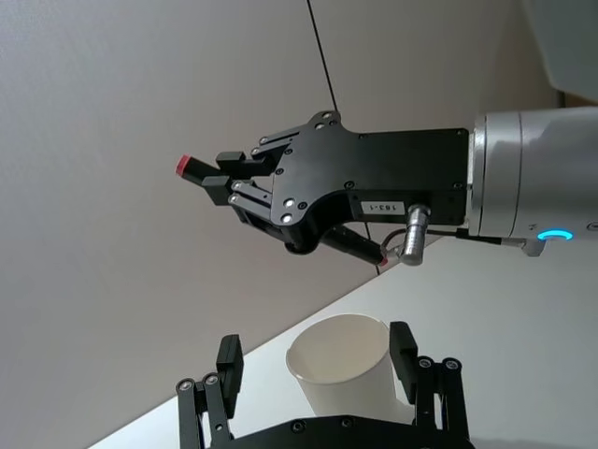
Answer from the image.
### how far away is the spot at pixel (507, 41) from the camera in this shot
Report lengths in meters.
0.693 meters.

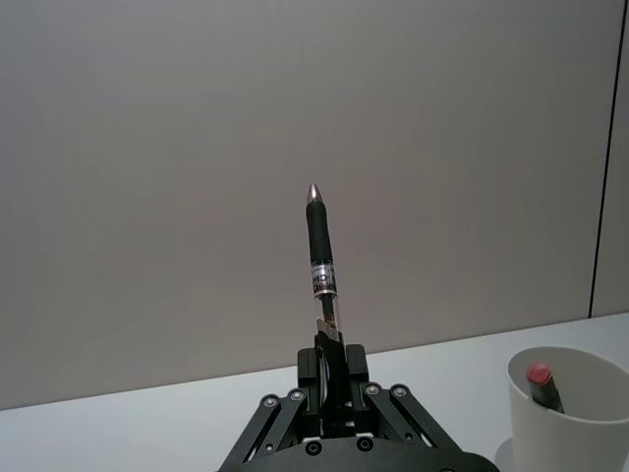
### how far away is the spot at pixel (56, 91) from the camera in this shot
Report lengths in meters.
0.378 meters.

